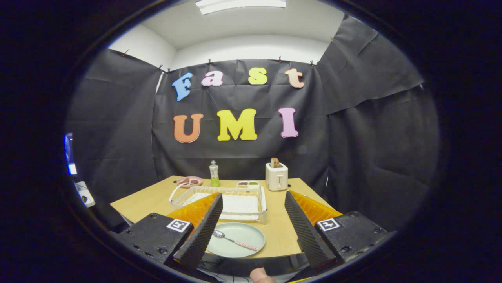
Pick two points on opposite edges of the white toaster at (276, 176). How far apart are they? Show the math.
Actual size: about 13.5 cm
Edges: (265, 177), (287, 176)
Size in pixels = sqrt((287 - 265)^2 + (177 - 176)^2) = 22 px
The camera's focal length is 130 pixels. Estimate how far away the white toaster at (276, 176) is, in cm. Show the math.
Depth = focal length * actual size / size in pixels = 130 * 13.5 / 22 = 79.8 cm
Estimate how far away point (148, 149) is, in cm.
92.6
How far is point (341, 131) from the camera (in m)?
0.85
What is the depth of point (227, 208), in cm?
51.1
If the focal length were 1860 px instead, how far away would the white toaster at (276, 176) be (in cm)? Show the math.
Depth = focal length * actual size / size in pixels = 1860 * 13.5 / 22 = 1141.4 cm
